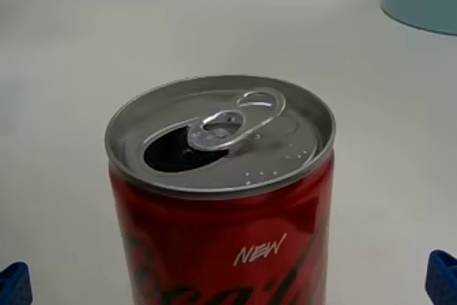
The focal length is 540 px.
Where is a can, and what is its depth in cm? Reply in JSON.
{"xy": [223, 215], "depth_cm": 10.3}
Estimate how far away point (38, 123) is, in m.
0.34
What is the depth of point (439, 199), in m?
0.26
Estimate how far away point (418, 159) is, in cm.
28.5
